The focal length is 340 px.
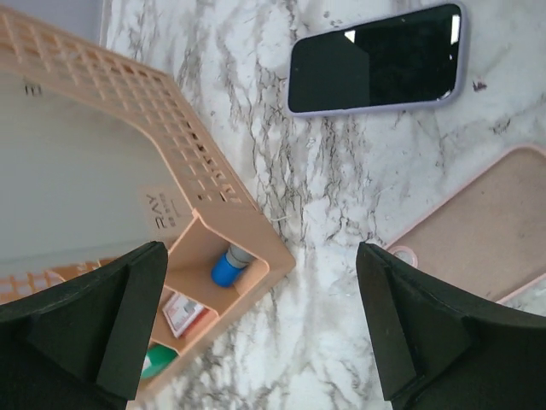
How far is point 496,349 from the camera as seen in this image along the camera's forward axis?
0.186ft

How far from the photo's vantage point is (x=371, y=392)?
0.910 ft

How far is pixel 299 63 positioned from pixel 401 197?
158 mm

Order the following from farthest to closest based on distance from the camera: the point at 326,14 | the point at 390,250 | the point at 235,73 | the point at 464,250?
the point at 235,73, the point at 326,14, the point at 390,250, the point at 464,250

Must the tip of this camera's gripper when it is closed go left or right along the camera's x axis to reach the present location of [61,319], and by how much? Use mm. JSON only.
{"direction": "left", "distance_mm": 43}

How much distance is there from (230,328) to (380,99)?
279 mm

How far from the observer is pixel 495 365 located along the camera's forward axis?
5.7cm

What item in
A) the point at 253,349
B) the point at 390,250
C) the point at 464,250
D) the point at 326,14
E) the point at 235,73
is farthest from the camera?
the point at 235,73

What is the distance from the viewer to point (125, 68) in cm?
39.1

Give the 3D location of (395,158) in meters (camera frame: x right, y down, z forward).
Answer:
(0.097, -0.041, 0.272)

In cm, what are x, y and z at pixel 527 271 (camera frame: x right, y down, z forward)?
(16.6, 4.1, 21.8)

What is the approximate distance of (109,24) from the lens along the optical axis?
1.836ft

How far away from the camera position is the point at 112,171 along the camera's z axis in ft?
1.030

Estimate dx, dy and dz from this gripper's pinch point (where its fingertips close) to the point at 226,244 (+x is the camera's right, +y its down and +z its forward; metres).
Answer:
(-0.043, 0.017, 0.190)

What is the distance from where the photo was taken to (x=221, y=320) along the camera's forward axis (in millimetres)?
334

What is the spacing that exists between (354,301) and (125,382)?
0.709ft

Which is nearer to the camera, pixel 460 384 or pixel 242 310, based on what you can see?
pixel 460 384

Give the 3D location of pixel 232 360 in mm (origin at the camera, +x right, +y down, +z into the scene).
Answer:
(-48, 168, 370)

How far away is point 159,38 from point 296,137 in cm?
29.0

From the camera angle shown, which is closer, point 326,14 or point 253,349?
point 326,14

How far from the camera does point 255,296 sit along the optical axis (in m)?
0.331

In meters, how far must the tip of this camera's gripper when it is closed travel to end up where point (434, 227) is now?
0.164

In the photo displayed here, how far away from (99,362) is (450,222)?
0.781 ft

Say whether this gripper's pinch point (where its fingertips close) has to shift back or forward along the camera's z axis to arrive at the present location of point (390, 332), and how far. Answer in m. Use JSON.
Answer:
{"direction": "back", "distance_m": 0.041}

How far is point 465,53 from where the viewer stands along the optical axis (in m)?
0.243

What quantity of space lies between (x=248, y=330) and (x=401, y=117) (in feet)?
0.845
